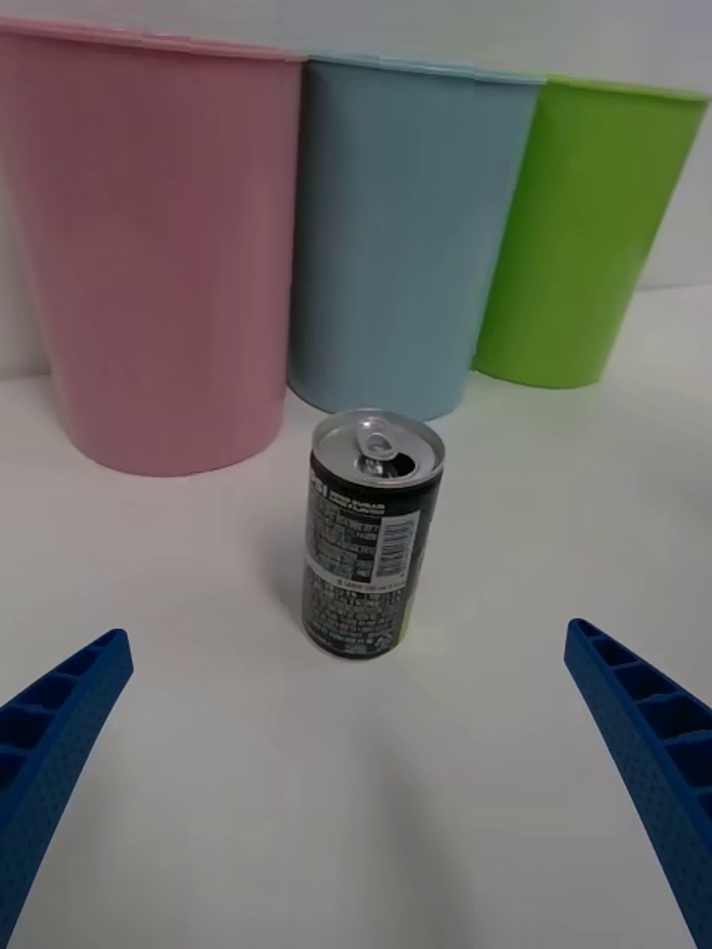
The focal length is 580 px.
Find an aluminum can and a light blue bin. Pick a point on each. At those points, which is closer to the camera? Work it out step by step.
Aluminum can: at (371, 534), depth ≈ 22.1 cm
Light blue bin: at (402, 237), depth ≈ 35.8 cm
Comparison: 22.1 < 35.8
Answer: aluminum can
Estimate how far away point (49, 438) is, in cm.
39.2
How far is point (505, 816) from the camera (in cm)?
21.3
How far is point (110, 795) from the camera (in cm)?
21.0
